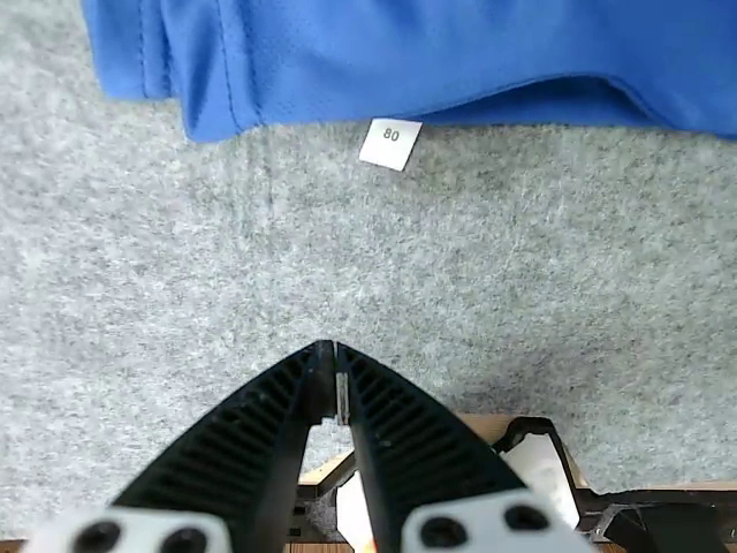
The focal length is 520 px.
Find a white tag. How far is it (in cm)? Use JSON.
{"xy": [390, 144], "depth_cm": 15.5}
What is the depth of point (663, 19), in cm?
13.2
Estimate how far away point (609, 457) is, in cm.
23.6
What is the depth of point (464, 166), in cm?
16.0
